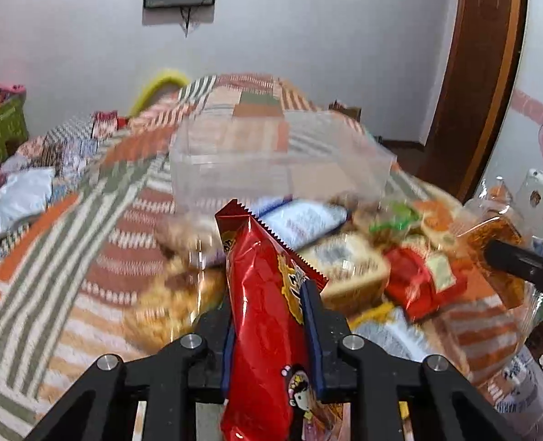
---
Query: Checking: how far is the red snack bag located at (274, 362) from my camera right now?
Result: About 3.0in.
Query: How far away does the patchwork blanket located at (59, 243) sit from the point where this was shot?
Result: 9.8in, roughly.
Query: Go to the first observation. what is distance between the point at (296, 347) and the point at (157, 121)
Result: I get 27.1in.
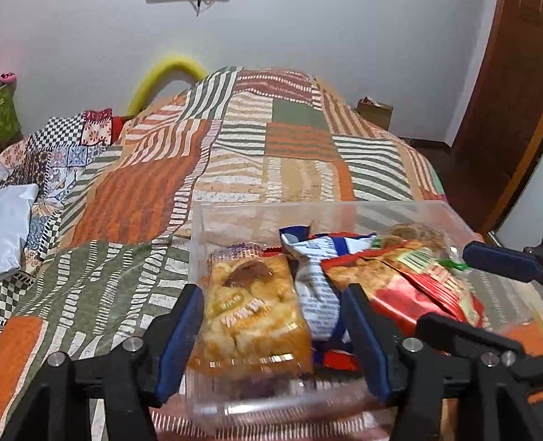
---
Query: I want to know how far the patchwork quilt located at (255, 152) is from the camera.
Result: 15.8in, roughly.
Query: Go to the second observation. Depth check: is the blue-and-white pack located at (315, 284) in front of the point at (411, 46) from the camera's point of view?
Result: yes
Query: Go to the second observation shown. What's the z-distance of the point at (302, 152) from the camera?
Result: 16.2in.
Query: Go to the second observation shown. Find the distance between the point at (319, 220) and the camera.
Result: Maybe 9.6in.
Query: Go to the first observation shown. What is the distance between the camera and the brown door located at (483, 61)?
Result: 53.6in, roughly.
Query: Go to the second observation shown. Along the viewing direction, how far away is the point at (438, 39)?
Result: 53.3in.
